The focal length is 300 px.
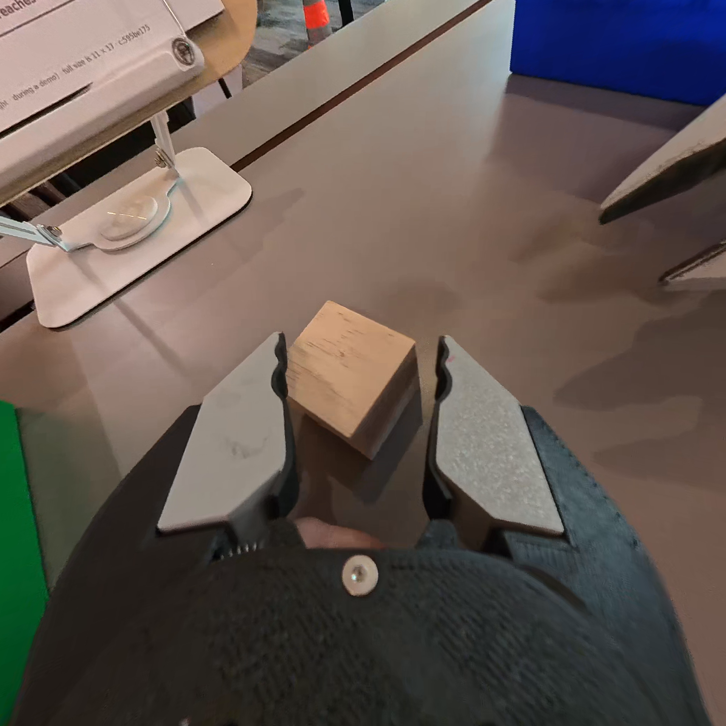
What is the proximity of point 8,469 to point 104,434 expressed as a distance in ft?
0.178

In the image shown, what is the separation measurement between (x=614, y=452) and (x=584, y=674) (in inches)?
5.29

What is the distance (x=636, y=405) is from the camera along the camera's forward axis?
0.148m

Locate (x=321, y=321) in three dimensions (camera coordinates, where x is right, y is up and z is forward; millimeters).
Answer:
(-20, 20, 148)

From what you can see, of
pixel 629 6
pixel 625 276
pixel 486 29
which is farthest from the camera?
pixel 486 29

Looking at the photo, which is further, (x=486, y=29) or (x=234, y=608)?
(x=486, y=29)

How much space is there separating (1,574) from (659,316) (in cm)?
36.5

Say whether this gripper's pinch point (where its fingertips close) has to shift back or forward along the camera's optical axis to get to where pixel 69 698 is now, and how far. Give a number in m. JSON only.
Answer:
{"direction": "back", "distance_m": 0.112}

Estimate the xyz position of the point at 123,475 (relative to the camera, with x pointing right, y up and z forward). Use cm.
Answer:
(-14.8, -7.0, 18.8)

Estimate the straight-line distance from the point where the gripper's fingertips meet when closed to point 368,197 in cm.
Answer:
16.9

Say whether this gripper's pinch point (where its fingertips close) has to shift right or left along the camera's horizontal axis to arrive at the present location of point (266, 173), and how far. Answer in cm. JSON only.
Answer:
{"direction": "left", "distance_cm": 9.9}

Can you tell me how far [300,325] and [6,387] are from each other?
25.0 centimetres

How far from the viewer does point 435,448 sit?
0.077 metres

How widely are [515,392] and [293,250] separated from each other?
0.197 meters

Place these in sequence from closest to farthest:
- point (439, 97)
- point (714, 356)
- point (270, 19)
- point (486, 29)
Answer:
1. point (714, 356)
2. point (439, 97)
3. point (486, 29)
4. point (270, 19)

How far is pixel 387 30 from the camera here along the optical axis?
42.0cm

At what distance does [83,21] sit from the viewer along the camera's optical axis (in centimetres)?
16.6

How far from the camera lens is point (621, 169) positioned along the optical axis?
21.9 cm

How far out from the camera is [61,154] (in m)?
0.178

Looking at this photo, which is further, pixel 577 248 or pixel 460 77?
pixel 460 77

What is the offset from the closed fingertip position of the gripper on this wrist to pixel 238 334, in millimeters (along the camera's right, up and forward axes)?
(-90, 6, 69)

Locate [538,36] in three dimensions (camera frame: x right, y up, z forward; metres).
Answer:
(0.155, 0.288, 0.268)

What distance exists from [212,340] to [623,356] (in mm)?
256

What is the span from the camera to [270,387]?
9.7 centimetres

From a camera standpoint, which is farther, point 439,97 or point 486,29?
point 486,29

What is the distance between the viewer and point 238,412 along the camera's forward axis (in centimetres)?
8.7

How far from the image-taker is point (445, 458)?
7.4 centimetres
